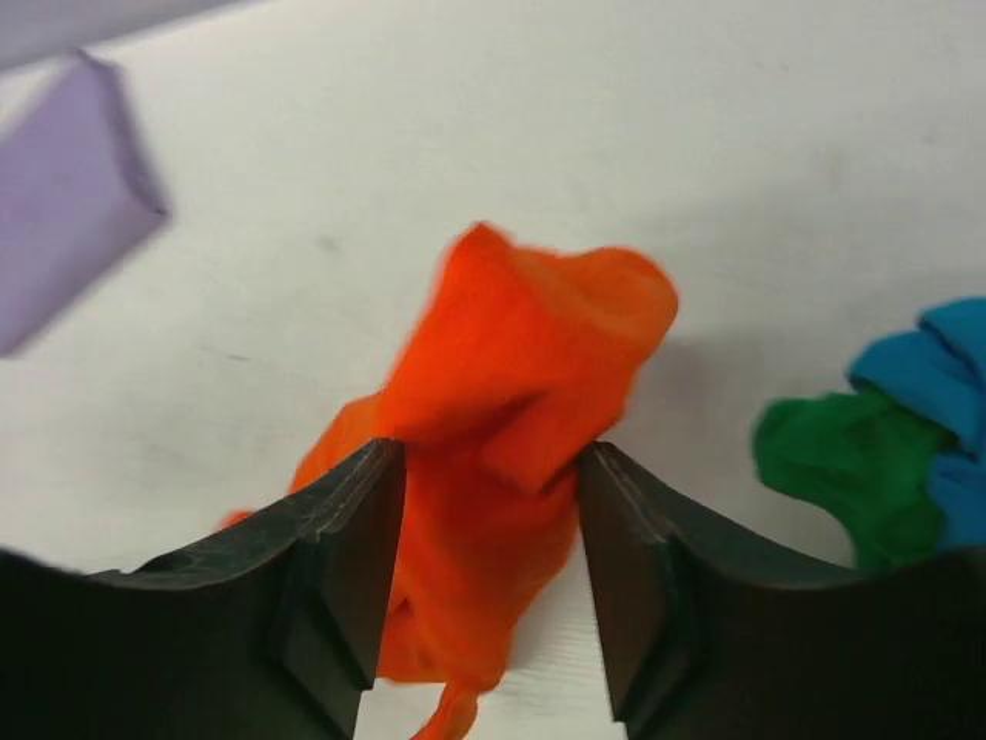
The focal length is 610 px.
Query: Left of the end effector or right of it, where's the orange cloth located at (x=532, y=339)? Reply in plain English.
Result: Right, no doubt.
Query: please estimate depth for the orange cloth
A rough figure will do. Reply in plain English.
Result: About 144 millimeters from the camera.
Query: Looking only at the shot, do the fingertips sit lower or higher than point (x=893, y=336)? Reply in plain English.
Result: In the shot, the fingertips appear lower than point (x=893, y=336).
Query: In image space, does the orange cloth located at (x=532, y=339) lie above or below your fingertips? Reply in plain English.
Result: In the picture, the orange cloth located at (x=532, y=339) is above the fingertips.
